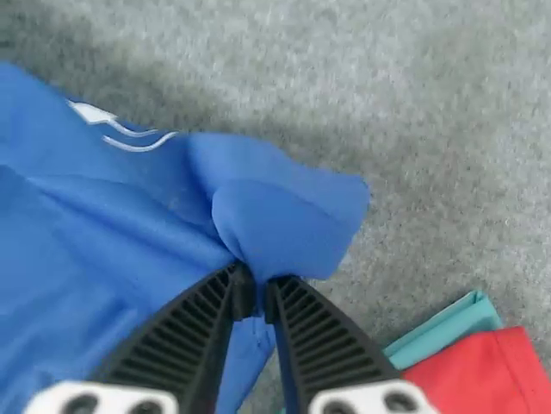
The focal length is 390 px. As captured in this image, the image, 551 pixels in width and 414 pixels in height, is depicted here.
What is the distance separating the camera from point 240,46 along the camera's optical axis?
0.236m

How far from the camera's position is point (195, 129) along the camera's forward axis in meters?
0.234

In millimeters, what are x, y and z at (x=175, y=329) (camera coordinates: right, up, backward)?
(-27, -30, -96)

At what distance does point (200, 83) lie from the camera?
0.763 ft

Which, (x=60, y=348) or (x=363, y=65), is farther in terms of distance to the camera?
(x=363, y=65)

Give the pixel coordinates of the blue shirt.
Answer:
(130, 234)

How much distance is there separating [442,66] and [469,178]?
0.077 m

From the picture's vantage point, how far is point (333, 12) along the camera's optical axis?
9.62 inches

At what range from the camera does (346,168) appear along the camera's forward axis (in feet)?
0.823

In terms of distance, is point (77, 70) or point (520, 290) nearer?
point (77, 70)

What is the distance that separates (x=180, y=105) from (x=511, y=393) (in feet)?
0.846

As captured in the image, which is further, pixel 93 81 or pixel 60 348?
pixel 93 81

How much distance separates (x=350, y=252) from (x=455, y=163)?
0.094 meters

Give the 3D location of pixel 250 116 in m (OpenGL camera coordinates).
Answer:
(-0.021, 0.056, -0.239)

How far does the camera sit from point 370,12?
0.815ft

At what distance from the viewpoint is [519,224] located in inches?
10.89

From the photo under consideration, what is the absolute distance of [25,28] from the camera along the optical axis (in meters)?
0.214

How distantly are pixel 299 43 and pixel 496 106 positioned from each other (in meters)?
0.142
